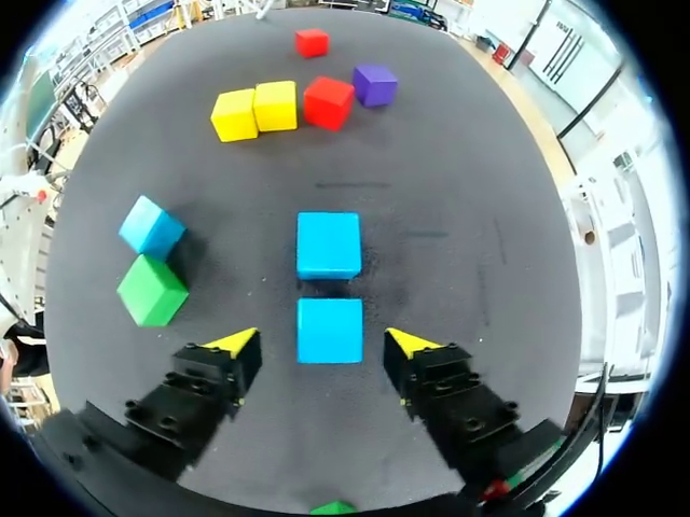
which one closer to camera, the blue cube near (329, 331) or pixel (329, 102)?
The closer one is the blue cube near (329, 331).
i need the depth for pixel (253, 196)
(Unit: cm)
I'd say 14.4 cm.
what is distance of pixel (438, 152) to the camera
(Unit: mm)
170 mm, roughly.
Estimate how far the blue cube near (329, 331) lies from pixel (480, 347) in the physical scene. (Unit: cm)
Best guess: 12.0 cm.
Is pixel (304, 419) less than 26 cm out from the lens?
Yep
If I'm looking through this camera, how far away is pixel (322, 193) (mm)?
149 mm, roughly.
